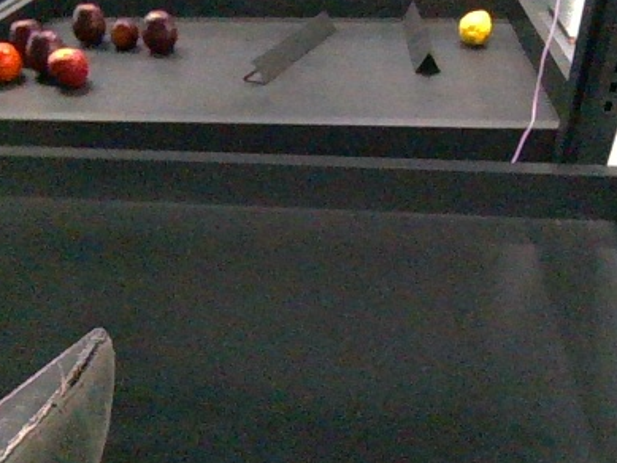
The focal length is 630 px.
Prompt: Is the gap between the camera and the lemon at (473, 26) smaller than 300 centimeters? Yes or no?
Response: Yes

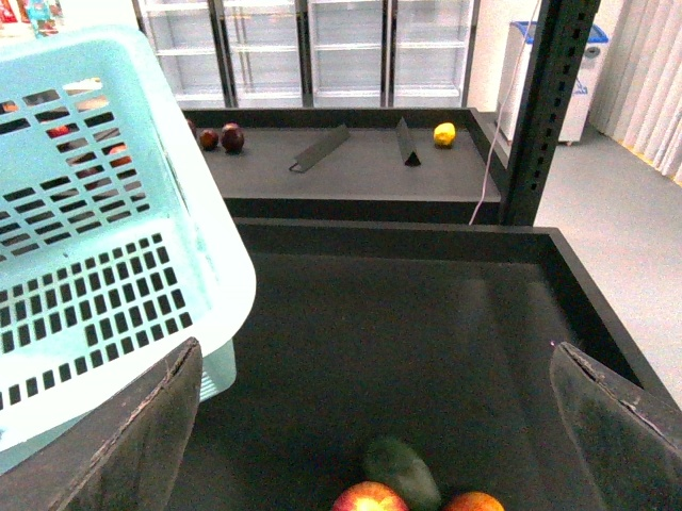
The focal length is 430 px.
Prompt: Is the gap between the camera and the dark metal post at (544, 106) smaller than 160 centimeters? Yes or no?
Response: Yes

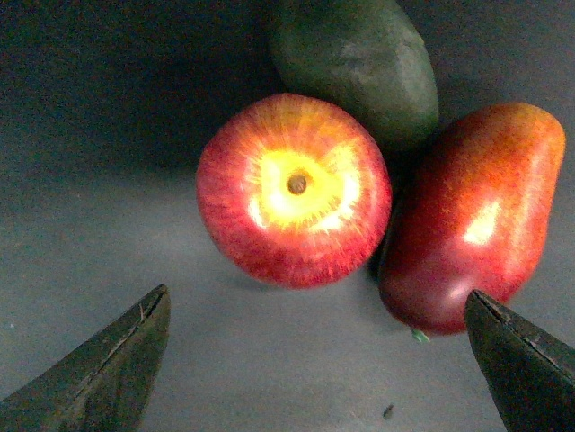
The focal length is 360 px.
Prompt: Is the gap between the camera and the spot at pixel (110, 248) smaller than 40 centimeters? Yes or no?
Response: Yes

